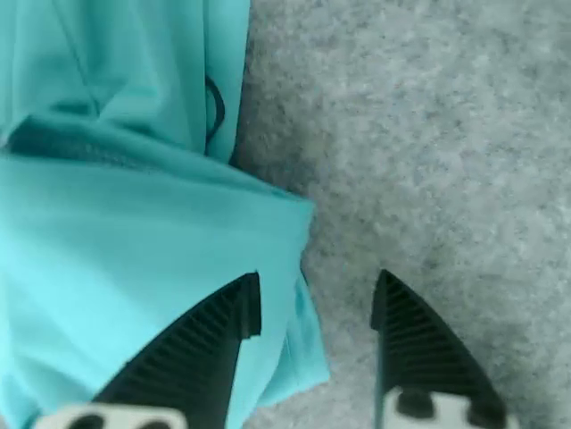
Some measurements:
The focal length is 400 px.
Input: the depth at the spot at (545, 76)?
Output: About 13.3 cm.
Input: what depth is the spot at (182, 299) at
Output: About 16.5 cm.
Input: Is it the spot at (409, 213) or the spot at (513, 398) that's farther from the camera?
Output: The spot at (513, 398).
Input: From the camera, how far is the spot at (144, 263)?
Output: About 15.8 cm.
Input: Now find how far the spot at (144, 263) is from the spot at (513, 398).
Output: About 19.7 cm.
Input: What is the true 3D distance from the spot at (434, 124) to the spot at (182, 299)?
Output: About 11.6 cm.
